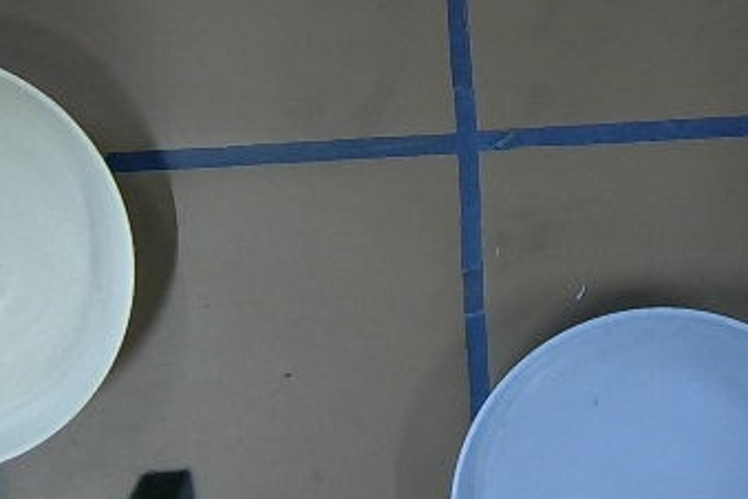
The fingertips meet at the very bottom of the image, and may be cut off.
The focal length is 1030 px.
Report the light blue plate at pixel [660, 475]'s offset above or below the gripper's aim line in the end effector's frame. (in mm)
The up/down move of the end effector in its own frame that lines it up with the light blue plate at pixel [660, 475] is 152 millimeters down.
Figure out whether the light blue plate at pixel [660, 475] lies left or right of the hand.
It's right for the light blue plate at pixel [660, 475].
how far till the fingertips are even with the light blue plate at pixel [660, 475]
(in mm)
332 millimeters in the pointing direction.
